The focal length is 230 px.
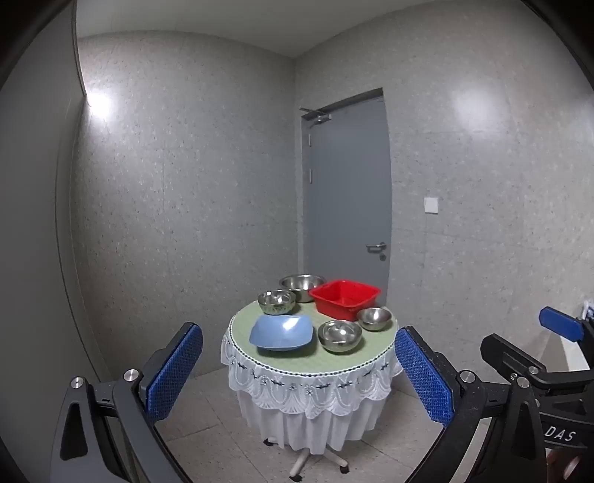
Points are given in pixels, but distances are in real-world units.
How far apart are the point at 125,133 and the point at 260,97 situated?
1.243 metres

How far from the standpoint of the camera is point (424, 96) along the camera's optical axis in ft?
3.390

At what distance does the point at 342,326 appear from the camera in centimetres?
69.0

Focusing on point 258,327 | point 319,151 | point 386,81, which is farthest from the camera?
point 319,151

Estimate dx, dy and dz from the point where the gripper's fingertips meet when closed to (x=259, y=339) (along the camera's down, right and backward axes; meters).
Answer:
(0.202, -0.115, -0.519)

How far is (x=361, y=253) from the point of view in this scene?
5.789 ft

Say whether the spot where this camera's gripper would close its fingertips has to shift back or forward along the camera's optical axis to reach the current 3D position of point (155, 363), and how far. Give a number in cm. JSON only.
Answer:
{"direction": "back", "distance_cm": 5.7}

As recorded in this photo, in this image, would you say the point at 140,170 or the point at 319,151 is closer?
the point at 140,170

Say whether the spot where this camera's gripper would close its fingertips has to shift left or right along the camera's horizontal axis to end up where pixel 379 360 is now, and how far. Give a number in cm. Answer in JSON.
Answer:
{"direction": "right", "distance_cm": 24.1}

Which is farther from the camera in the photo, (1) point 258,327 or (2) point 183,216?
(2) point 183,216

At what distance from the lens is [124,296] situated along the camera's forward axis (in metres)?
1.314

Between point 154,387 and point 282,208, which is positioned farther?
point 282,208

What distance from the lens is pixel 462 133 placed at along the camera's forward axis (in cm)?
93.1

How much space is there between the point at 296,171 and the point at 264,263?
3.079 feet

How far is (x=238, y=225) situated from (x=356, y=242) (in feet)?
3.166

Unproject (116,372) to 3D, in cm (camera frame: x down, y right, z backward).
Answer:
(91.6, -147.4, -125.7)

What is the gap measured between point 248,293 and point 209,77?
1.987 m

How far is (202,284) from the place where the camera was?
1.711m

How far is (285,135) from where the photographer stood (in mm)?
1986

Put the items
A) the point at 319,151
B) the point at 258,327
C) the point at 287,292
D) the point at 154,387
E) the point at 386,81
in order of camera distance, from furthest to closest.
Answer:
the point at 319,151 > the point at 386,81 > the point at 287,292 > the point at 258,327 > the point at 154,387

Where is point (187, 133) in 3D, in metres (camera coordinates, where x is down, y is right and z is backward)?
(-0.977, -0.858, -1.436)

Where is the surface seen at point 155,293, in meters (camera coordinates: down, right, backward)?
(0.249, -1.065, -1.474)

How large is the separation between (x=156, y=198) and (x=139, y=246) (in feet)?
1.206

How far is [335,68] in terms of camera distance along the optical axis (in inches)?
58.66

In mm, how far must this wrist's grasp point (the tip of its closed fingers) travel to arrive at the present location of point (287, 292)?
832

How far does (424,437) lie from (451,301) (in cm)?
94.1

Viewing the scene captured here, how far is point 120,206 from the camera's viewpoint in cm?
122.7
